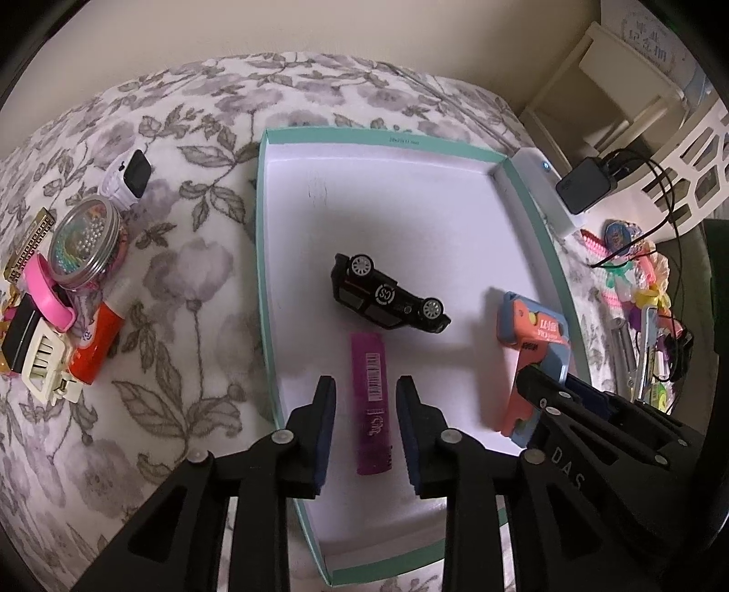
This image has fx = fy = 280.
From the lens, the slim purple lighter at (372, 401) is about 15 cm away.
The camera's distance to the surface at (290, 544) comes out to 12 cm.
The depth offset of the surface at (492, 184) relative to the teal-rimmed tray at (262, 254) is 10 cm.
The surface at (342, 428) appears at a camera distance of 15 cm.
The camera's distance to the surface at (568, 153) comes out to 46 cm.
